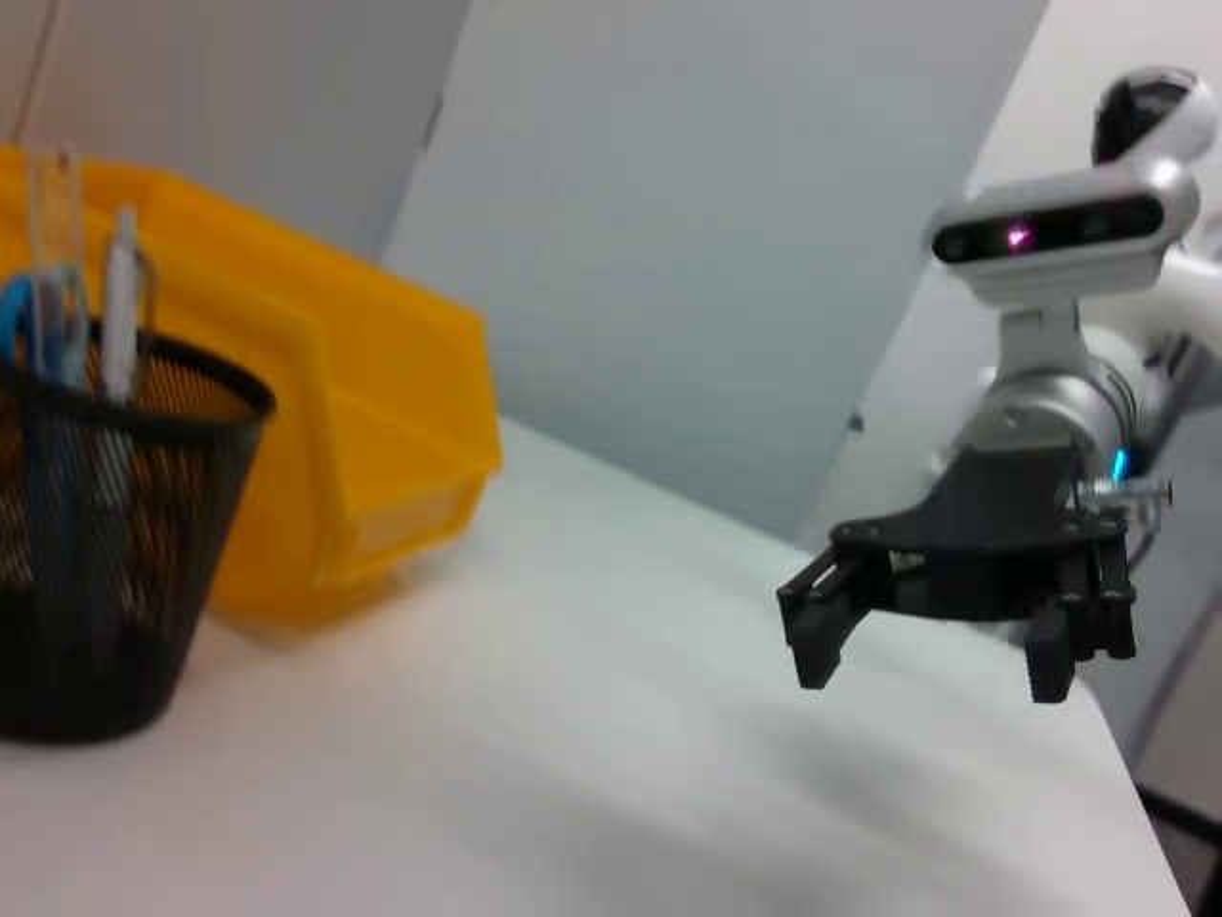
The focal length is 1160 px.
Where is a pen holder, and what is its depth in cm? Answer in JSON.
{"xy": [121, 495], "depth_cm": 31.1}
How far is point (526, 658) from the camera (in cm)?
49.7
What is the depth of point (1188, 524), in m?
1.87
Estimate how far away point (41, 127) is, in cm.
52.1
